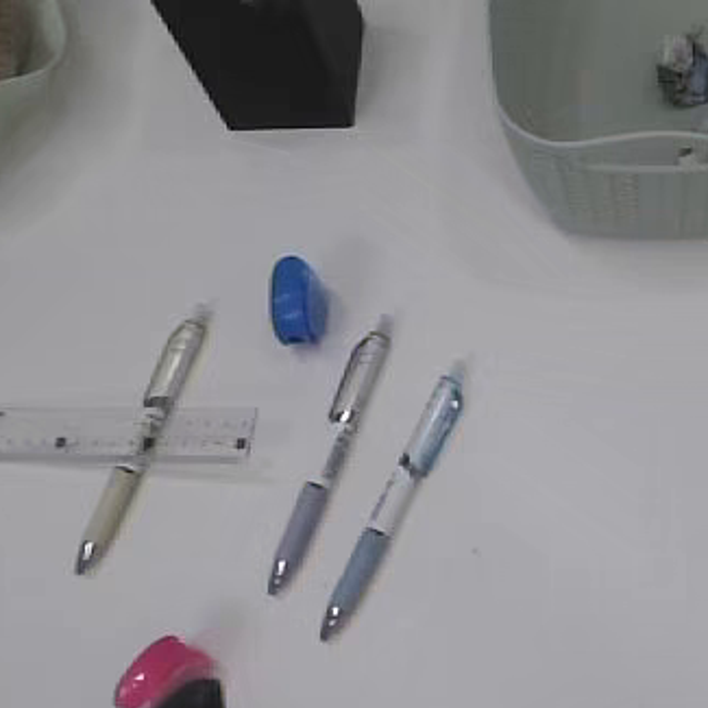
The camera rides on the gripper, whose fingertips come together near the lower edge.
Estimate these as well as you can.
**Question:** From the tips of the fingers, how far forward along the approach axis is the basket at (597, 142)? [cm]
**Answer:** Close to 36 centimeters.

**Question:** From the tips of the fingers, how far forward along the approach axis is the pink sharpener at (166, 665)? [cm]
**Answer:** Close to 30 centimeters.

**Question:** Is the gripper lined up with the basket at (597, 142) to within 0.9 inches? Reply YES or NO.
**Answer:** NO.

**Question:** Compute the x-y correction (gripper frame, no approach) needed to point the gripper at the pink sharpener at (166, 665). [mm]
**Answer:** Shift 138 millimeters left and 194 millimeters down.

